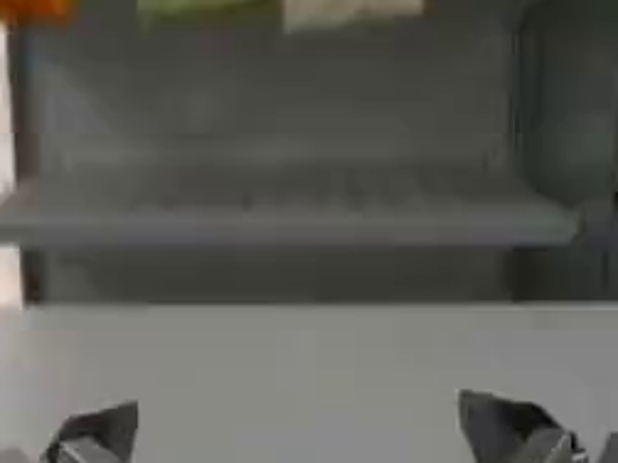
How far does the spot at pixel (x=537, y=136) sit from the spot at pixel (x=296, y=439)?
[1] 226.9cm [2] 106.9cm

2

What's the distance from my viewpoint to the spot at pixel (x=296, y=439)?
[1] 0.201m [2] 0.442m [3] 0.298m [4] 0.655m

2

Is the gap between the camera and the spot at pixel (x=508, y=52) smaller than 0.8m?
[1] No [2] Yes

1

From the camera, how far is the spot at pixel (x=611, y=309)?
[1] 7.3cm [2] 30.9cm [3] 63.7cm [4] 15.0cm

3

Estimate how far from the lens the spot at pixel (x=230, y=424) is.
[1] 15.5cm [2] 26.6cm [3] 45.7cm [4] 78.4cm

3

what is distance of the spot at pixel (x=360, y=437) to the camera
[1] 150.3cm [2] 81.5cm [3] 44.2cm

3

